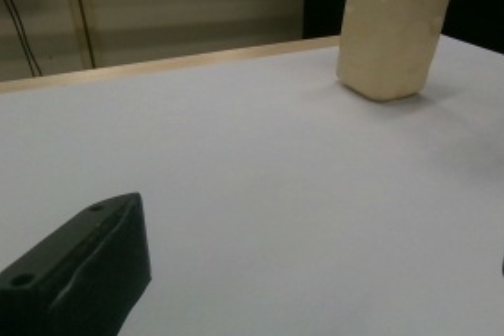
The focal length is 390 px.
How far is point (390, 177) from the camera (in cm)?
29.6
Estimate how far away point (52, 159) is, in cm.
27.7
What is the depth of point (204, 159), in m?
0.294
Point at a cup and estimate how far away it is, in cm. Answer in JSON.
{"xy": [392, 34], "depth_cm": 36.5}
